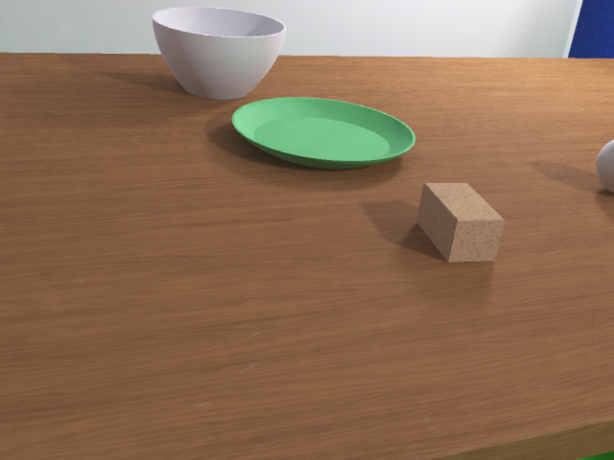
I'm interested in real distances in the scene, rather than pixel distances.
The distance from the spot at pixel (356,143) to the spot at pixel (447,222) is 22.9 centimeters.
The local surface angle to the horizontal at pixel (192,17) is 80 deg.
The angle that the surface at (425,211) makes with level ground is 90 deg.
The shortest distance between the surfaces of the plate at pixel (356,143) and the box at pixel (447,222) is 9.0 centimeters.
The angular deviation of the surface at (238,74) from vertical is 28 deg.
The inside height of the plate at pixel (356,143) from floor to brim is 1.6 centimeters.
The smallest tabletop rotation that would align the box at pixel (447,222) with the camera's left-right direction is 76 deg.
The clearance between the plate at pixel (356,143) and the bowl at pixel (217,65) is 4.2 centimeters.
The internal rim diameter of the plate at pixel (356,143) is 18.3 centimeters.
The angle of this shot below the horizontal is 27 deg.
